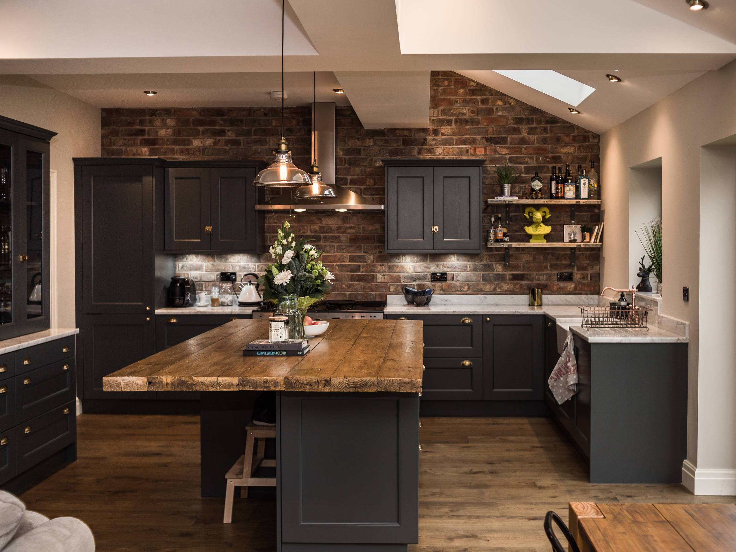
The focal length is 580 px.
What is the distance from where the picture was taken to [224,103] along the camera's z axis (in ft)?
17.6

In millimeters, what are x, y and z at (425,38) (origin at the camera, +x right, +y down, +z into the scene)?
(306, -1254, 3034)

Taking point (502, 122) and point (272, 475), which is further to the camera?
point (502, 122)

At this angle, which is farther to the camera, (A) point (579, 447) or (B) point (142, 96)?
(B) point (142, 96)

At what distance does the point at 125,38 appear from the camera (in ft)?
10.3

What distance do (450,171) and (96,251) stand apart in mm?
3188

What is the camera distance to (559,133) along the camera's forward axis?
526 cm

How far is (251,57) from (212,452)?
7.25 feet

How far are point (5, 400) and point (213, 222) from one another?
234 cm

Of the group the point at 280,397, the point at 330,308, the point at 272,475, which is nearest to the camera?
the point at 280,397

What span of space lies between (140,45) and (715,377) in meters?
3.73

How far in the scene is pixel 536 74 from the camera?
4.56 meters

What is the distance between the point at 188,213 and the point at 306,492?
337 centimetres

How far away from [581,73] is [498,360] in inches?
93.3

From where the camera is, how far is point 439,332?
493cm

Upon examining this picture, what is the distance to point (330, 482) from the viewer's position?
8.22 feet

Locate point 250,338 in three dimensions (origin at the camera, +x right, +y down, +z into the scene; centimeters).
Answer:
(-66, 35, 326)

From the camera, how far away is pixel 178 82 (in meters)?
4.35

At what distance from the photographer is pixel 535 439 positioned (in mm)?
4321

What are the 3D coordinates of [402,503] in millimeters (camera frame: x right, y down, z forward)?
(149, 985, 2483)

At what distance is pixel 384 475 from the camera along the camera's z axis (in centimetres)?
250

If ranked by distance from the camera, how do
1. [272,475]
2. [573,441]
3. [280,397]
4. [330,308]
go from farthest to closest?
[330,308]
[573,441]
[272,475]
[280,397]

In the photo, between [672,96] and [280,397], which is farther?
[672,96]
